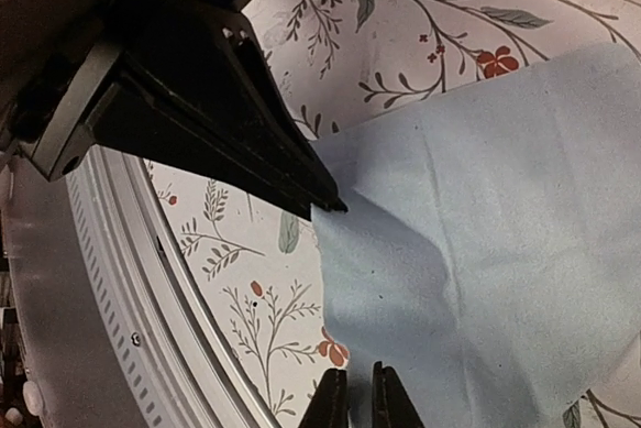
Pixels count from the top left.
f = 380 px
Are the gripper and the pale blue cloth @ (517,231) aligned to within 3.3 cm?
No.
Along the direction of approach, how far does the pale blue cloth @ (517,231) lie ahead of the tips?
4.0 cm.
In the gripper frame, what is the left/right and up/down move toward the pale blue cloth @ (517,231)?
5.5 cm right, 2.3 cm up.
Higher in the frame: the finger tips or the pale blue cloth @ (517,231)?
The pale blue cloth @ (517,231).
